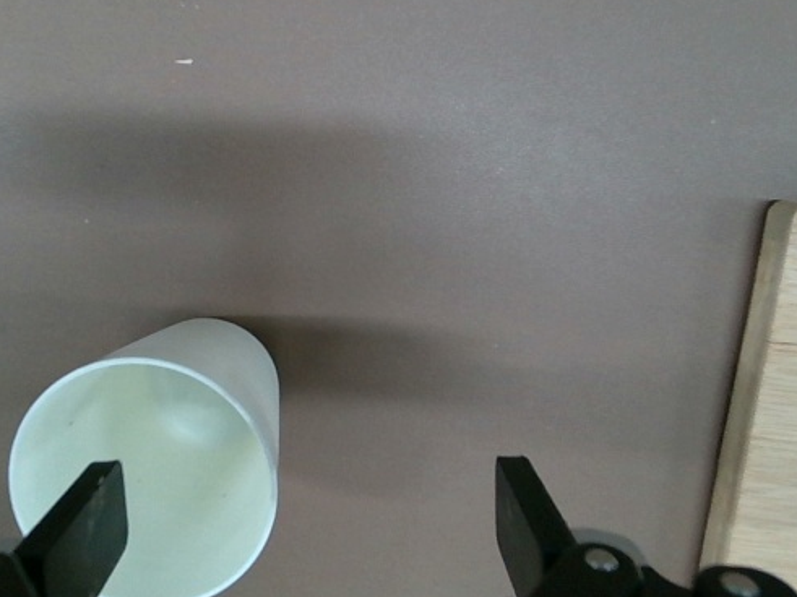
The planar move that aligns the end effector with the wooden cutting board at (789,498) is 179 mm to the right and 47 mm down.
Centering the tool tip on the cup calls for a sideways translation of 58 mm to the left.
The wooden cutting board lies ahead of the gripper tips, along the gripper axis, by 67 mm.
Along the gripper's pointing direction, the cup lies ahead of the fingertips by 88 mm.
